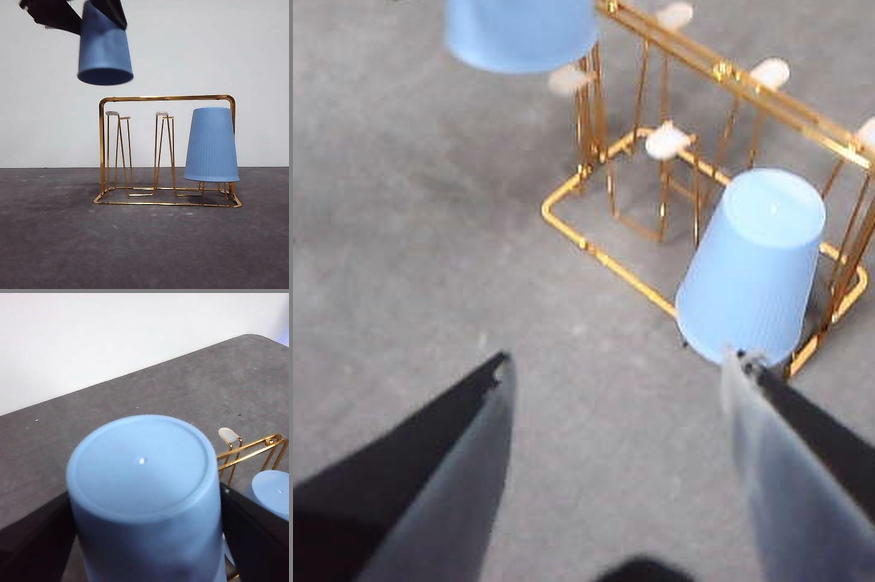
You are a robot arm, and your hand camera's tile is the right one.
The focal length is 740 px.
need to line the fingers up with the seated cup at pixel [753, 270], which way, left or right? I'm going with right.
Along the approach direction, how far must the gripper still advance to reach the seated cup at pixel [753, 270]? 26.3 cm from the fingertips.
